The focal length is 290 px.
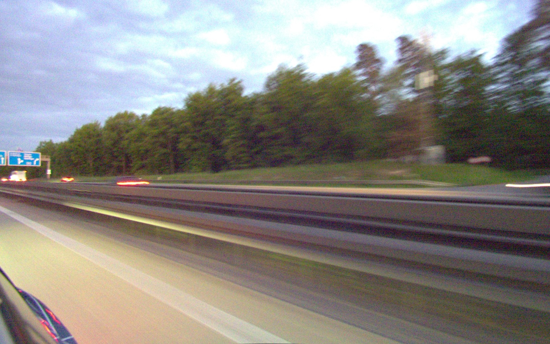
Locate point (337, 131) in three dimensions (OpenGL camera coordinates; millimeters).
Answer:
(10643, 6091, -45360)

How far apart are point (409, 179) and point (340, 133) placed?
15.1 metres

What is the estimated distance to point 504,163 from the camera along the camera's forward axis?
47.5 m

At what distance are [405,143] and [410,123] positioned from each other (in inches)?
91.8

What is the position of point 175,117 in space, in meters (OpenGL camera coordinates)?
(-21.47, 11.83, -64.62)

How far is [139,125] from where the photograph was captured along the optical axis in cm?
7866

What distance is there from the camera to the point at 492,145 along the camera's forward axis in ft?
158

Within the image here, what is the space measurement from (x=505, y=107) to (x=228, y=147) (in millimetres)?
51481

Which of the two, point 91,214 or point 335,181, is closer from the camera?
point 91,214

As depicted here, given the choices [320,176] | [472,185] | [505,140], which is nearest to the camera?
[472,185]

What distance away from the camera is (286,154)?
44994 millimetres

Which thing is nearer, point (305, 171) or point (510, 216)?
point (510, 216)

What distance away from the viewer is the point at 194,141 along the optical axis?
69591mm

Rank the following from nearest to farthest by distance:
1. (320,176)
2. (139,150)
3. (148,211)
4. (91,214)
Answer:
(91,214)
(148,211)
(320,176)
(139,150)

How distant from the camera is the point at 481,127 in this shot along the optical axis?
5163 centimetres

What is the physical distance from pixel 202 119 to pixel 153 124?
52.5 ft

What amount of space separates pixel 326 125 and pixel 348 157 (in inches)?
213

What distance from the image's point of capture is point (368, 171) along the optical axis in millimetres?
32542

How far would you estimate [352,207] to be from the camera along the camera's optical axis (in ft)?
10.5

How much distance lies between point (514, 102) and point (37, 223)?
7564cm

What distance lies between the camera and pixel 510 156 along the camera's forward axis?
47681 mm

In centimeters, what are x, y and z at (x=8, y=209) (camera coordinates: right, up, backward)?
(-1229, -174, -1338)

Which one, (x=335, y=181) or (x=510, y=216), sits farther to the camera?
(x=335, y=181)
